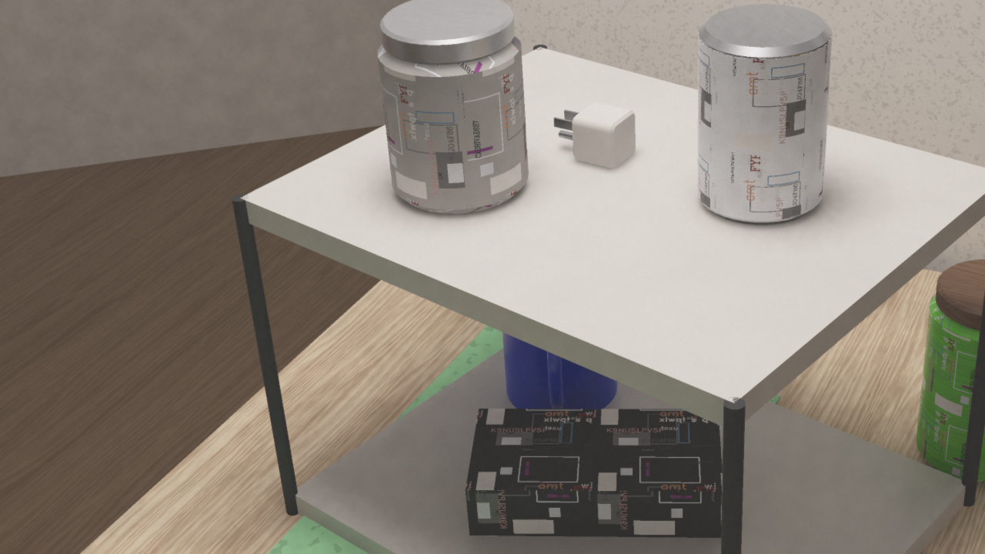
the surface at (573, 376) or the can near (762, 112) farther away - the surface at (573, 376)
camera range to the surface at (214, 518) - 1.064 metres
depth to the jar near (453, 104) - 0.855 metres
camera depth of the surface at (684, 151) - 0.950 metres
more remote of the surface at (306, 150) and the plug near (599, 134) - the surface at (306, 150)
